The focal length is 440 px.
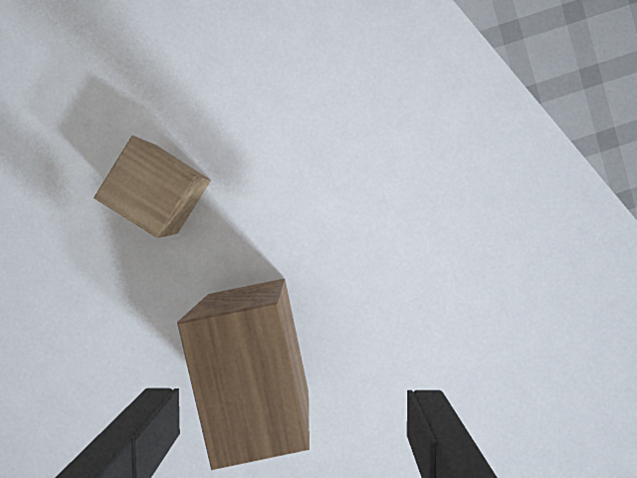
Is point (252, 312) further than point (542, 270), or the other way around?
point (542, 270)

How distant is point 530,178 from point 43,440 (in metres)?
0.24

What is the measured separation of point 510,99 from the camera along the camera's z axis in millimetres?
190

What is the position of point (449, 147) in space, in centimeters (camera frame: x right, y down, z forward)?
(5.7, -4.0, 19.1)

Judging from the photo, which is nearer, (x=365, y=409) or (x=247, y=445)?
(x=247, y=445)

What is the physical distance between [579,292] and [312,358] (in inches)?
4.87

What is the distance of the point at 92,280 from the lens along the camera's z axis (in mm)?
191

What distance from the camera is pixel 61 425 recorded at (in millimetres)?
196

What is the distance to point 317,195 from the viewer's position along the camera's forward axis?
0.627 feet

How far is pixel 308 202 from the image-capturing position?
7.53 inches

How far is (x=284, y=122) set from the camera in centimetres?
18.8

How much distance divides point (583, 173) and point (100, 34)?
21.5 centimetres

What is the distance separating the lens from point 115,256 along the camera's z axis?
0.625 ft

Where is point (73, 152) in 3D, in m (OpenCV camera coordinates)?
(-0.104, -0.037, 0.187)

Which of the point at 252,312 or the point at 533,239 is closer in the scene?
the point at 252,312

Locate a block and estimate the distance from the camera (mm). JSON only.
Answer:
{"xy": [247, 374], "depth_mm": 147}

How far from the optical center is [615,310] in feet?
0.65

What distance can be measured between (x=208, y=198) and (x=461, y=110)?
0.12 metres
